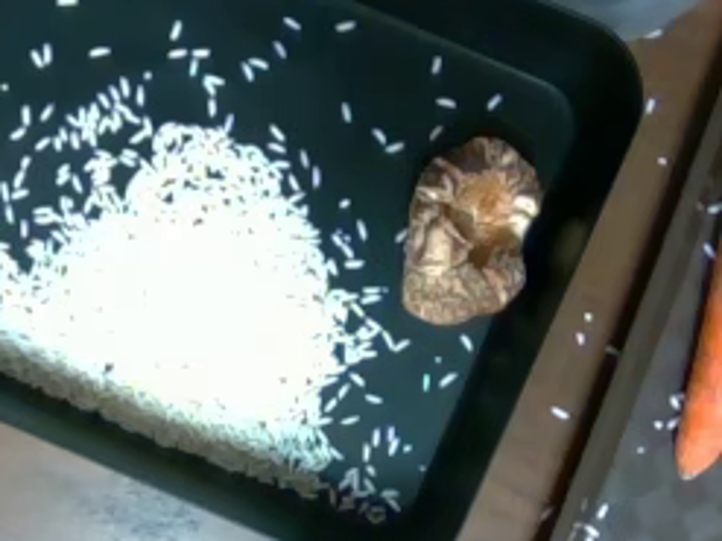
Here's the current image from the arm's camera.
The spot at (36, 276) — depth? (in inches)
13.0in.
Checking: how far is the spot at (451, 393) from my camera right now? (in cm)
33.6cm.
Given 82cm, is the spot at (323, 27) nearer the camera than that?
Yes.
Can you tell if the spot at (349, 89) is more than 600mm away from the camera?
No.
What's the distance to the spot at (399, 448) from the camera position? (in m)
0.334m.
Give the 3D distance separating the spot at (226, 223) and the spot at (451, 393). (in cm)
9.9cm.
